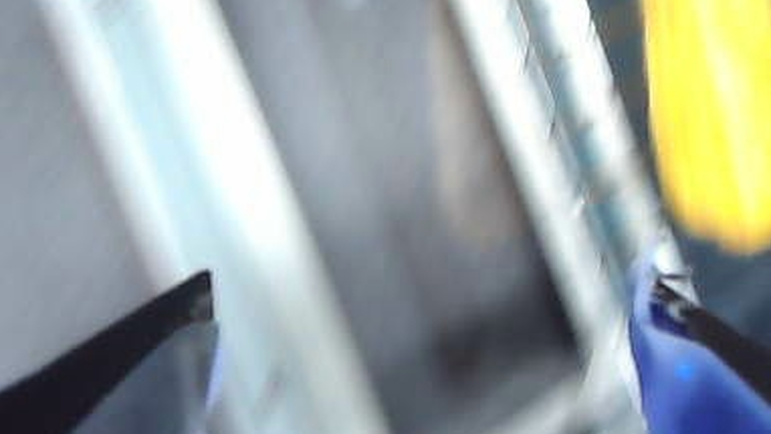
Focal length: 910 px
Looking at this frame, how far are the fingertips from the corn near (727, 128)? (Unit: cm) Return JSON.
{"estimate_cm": 17.4}
